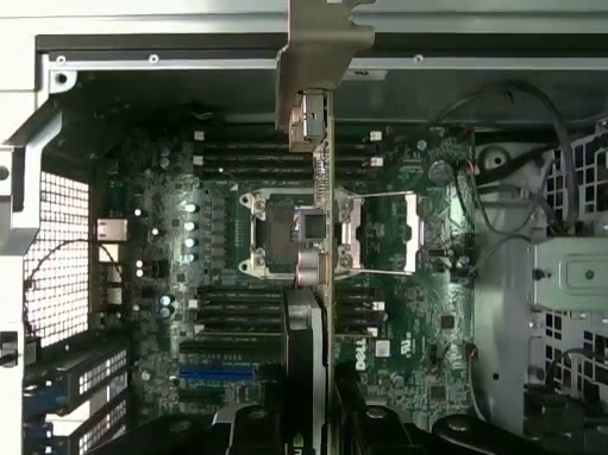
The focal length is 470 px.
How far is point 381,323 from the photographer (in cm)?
37.9

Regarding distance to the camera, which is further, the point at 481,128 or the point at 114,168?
the point at 481,128

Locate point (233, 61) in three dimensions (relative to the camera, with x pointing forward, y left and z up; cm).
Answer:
(24.5, 3.7, 8.7)

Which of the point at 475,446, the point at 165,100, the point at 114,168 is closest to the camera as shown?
the point at 475,446

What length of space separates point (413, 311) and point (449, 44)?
0.217m

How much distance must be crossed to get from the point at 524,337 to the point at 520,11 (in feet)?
0.943

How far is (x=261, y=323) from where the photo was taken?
384 millimetres

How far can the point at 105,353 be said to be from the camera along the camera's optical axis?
33.5 cm

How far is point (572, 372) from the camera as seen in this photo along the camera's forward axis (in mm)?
358

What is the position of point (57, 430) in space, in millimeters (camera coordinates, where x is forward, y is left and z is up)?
(276, 151, -125)

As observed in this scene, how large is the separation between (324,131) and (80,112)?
0.195m

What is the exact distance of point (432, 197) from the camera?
38.9cm

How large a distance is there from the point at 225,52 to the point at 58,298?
0.640 ft

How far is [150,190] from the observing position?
389 mm

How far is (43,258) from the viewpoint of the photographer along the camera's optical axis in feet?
0.917

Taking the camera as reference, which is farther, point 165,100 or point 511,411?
point 511,411

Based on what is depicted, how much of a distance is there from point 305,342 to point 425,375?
28.2cm

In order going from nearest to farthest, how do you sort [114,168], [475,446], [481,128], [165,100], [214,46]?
1. [475,446]
2. [214,46]
3. [165,100]
4. [114,168]
5. [481,128]

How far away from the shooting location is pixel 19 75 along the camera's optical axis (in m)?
0.241

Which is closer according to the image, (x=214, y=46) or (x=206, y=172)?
(x=214, y=46)

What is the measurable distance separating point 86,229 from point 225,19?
21.9cm

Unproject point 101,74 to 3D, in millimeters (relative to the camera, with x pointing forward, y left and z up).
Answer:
(250, 110, 83)

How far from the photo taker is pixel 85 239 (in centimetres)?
34.4
